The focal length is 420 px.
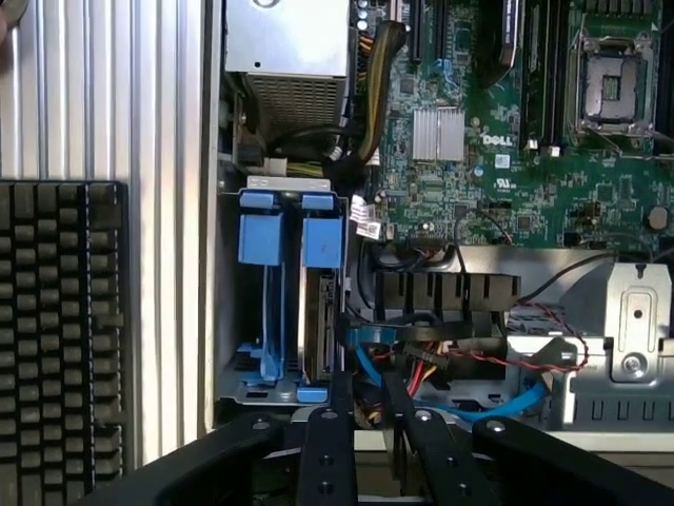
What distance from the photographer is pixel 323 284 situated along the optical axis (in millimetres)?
233

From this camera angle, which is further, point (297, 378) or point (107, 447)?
point (107, 447)

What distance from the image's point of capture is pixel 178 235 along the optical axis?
384 mm

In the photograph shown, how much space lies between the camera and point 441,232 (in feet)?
1.209

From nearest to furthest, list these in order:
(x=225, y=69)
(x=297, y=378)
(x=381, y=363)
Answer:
(x=225, y=69) < (x=297, y=378) < (x=381, y=363)

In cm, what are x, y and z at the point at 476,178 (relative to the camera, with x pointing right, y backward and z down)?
(12.4, -36.6, -7.0)

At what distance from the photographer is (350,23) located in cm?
21.9

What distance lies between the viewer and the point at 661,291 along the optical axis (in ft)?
0.958

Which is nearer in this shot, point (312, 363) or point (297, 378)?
point (312, 363)

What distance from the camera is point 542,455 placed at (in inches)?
3.46

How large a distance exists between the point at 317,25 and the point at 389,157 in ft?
0.540

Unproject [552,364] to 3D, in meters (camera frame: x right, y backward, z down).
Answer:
(0.127, -0.241, 0.062)

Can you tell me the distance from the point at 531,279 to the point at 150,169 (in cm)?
36.6

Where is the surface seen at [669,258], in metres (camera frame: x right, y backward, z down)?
(0.302, -0.372, 0.001)

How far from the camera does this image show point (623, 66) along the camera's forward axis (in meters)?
0.366

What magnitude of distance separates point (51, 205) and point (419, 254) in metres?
0.311

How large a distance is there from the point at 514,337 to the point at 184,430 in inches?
12.13

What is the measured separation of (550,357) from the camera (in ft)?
0.810

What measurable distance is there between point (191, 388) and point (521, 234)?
13.27 inches

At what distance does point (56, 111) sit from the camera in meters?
0.372

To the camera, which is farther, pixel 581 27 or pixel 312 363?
pixel 581 27

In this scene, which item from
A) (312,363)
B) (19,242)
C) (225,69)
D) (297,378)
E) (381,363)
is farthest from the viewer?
(19,242)

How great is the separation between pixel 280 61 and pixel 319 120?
80 millimetres
